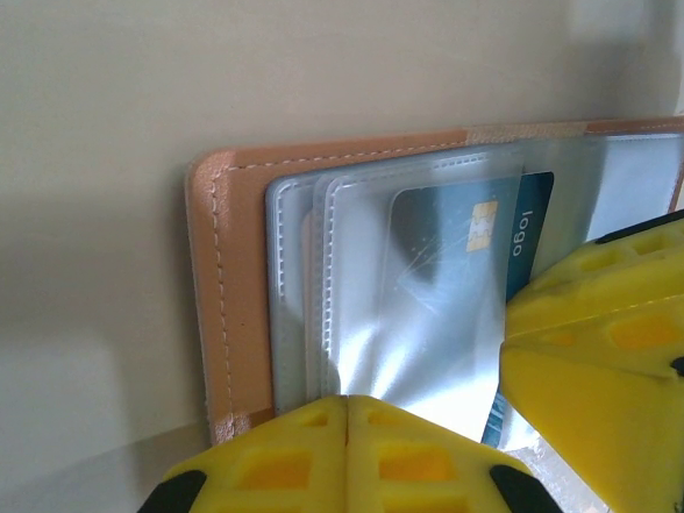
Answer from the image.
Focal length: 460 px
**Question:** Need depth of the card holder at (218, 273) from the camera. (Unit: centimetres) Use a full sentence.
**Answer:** From where the picture was taken, the card holder at (218, 273) is about 7.7 cm away.

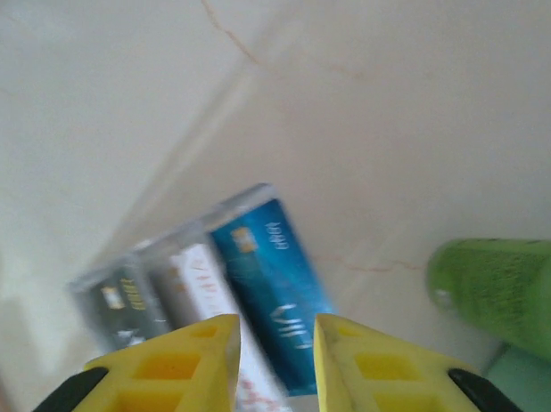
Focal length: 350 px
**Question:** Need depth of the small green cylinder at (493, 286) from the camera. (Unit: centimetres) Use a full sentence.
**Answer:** From where the picture was taken, the small green cylinder at (493, 286) is about 15.2 cm away.

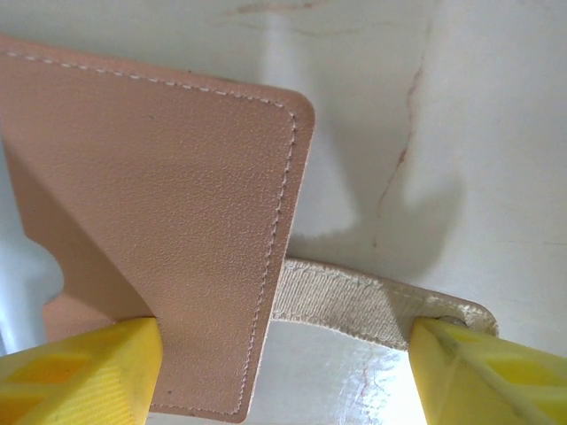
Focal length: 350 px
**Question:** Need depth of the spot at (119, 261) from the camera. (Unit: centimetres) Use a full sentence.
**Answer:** From where the picture was taken, the spot at (119, 261) is about 8.0 cm away.

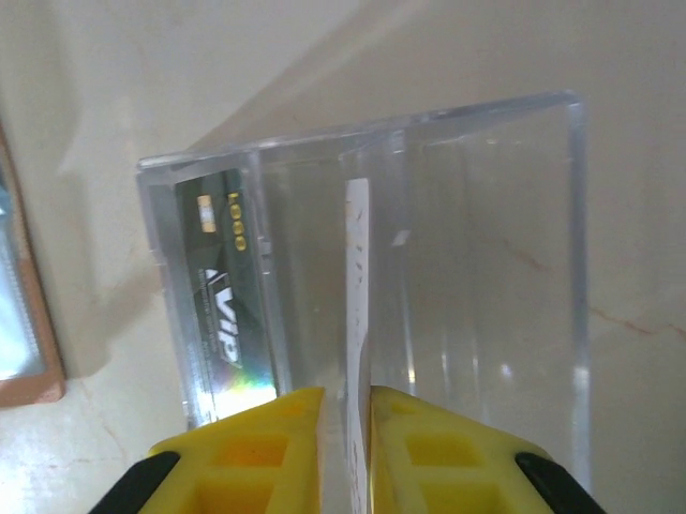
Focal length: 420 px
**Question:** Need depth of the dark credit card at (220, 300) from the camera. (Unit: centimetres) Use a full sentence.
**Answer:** From where the picture was taken, the dark credit card at (220, 300) is about 12.8 cm away.

